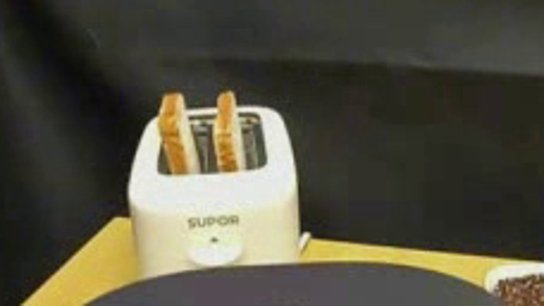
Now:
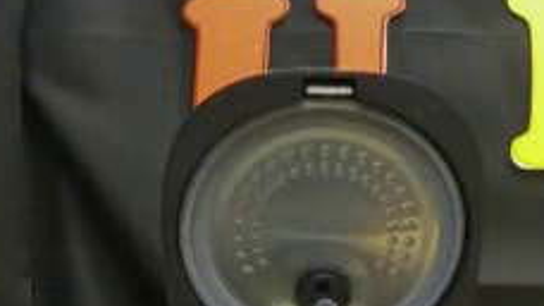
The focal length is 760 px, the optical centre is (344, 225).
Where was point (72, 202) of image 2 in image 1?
out of view
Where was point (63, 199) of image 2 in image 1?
out of view
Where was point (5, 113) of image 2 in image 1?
out of view
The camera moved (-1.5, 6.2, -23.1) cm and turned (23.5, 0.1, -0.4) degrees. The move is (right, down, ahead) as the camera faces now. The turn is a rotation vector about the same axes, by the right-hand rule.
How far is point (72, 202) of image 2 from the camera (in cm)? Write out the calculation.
Same point in image 1: out of view, so can't triangulate
Depth ≈ 111.3 cm
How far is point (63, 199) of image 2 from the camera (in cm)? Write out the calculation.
Same point in image 1: out of view, so can't triangulate
Depth ≈ 111.4 cm
